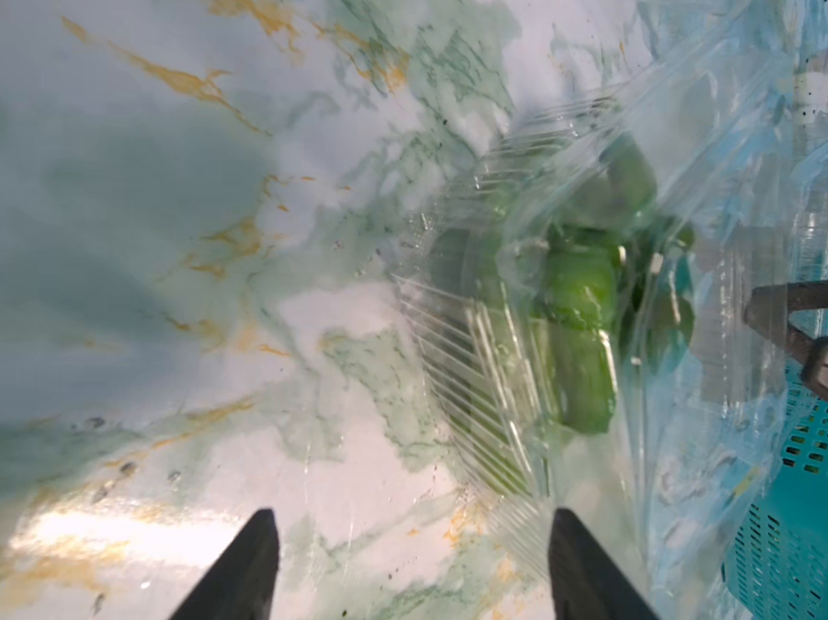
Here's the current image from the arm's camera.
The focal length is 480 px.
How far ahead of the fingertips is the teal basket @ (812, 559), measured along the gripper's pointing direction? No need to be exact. About 0.14 metres, forward only.
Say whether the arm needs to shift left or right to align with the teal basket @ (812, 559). Should be right.
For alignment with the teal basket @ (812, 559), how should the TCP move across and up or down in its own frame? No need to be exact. Go 0.28 metres right and 0.23 metres down.
